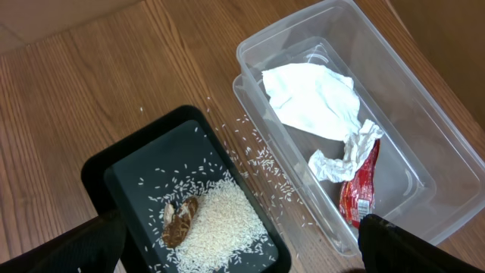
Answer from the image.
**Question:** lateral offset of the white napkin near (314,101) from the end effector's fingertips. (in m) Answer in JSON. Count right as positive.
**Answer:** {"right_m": 0.112}

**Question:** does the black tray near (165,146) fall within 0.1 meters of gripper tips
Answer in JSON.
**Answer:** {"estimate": false}

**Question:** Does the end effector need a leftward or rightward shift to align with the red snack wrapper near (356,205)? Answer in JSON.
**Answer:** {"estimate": "right"}

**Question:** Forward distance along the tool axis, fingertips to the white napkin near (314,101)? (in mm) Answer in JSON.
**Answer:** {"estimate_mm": 305}

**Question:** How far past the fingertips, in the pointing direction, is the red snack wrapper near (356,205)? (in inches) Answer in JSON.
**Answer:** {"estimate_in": 8.2}

